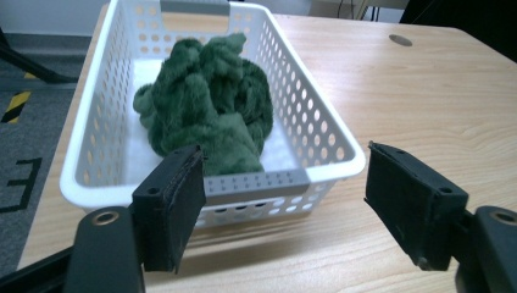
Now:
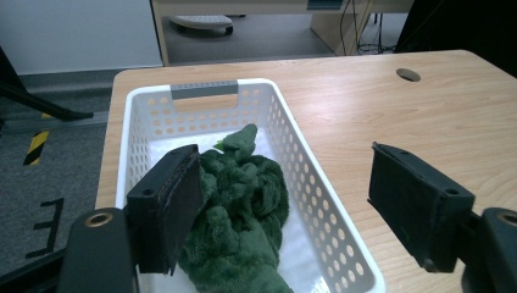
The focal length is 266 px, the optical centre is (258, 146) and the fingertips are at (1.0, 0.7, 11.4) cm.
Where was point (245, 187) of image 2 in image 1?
[229, 66]
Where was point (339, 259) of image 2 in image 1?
[320, 156]
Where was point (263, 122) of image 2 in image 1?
[253, 51]
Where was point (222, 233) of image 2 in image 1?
[201, 98]
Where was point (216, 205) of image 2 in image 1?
[196, 73]
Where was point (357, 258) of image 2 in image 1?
[340, 143]
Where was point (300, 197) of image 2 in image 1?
[286, 114]
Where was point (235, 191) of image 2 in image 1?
[218, 65]
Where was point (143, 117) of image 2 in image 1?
[128, 28]
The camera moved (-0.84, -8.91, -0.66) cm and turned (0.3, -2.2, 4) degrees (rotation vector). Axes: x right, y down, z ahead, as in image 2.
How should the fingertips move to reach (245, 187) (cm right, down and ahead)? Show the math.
Match in image 1: (229, 66)
Lens distortion: small
Without the rotation = (229, 66) rotated by (-0.3, 2.2, -4) degrees = (234, 70)
Disparity in y = 70 - 187 = -117 px
Pixels from centre = 70 - 146 = -76 px
Depth = (focal length * move down - pixels from centre * move ahead) / disparity = (266 * (-8.91) - (-76) * (-0.66)) / (-117) = (-2370.06 - 50.16) / (-117) = -2420.22 / (-117) = 20.7 cm
Right of the camera = (x - centre x) * depth / focal length = (245 - 258) * 20.7 / 266 = -1.0 cm
Down from the camera = (y - centre y) * depth / focal length = (187 - 146) * 20.7 / 266 = 3.2 cm
Offset = (right, down, depth) - fingertips = (-1.0, 3.2, 20.7) - (1.0, 0.7, 11.4) = (-2.0, 2.5, 9.3) cm
Between the fingers? no
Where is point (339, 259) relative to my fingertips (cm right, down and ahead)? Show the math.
Match in image 1: (320, 156)
Lens distortion: small
Without the rotation = (320, 156) rotated by (-0.3, 2.2, -4) degrees = (331, 153)
Disparity in y = 153 - 259 = -106 px
Pixels from centre = 153 - 146 = 7 px
Depth = (focal length * move down - pixels from centre * move ahead) / disparity = (266 * (-8.91) - 7 * (-0.66)) / (-106) = (-2370.06 - (-4.62)) / (-106) = -2365.44 / (-106) = 22.3 cm
Right of the camera = (x - centre x) * depth / focal length = (339 - 258) * 22.3 / 266 = 6.8 cm
Down from the camera = (y - centre y) * depth / focal length = (259 - 146) * 22.3 / 266 = 9.5 cm
Offset = (right, down, depth) - fingertips = (6.8, 9.5, 22.3) - (1.0, 0.7, 11.4) = (5.8, 8.8, 10.9) cm
Between the fingers? no
